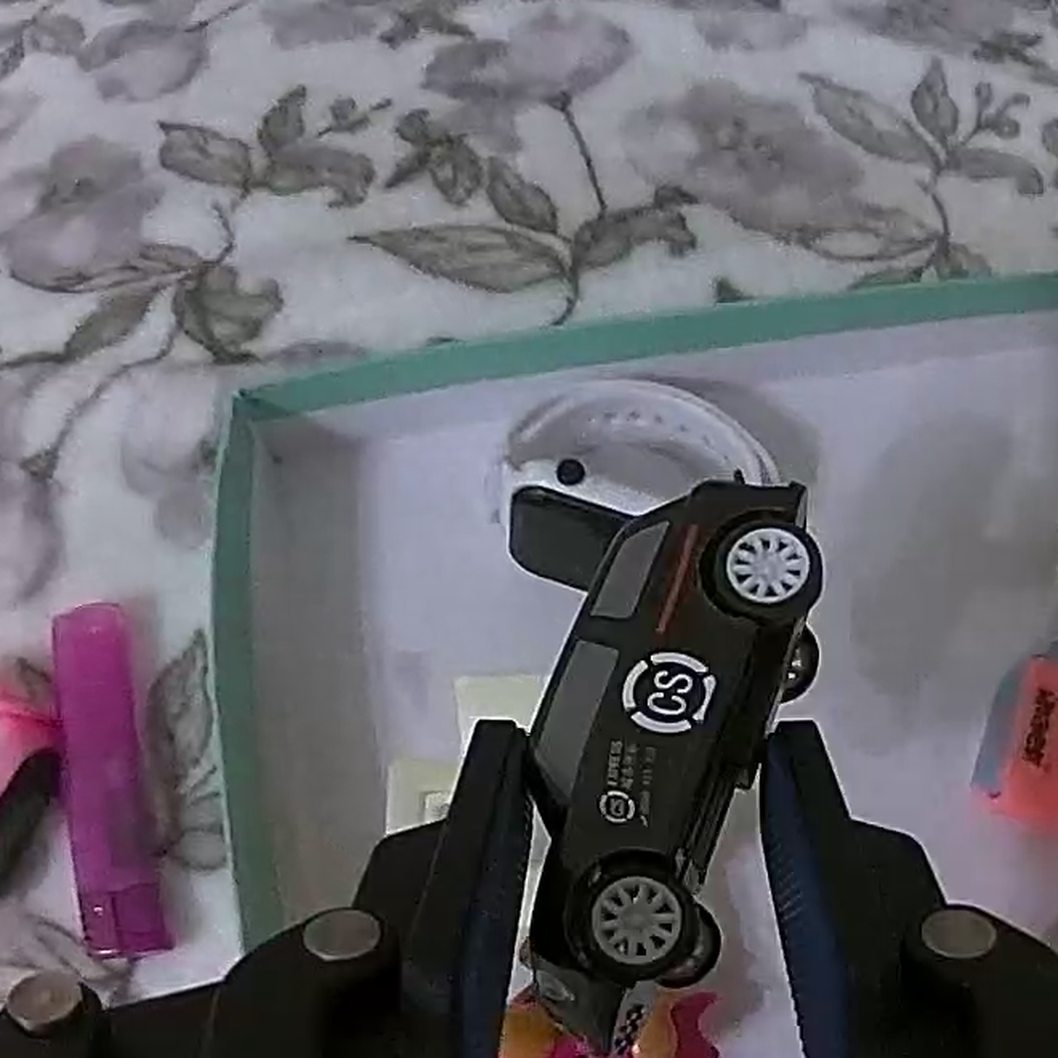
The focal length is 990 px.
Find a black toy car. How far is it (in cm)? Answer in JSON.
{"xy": [688, 645], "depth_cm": 11.3}
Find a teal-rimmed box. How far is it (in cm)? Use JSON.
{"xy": [617, 342], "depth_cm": 22.6}
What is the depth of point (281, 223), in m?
0.266
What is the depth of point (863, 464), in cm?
23.9
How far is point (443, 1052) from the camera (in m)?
0.067
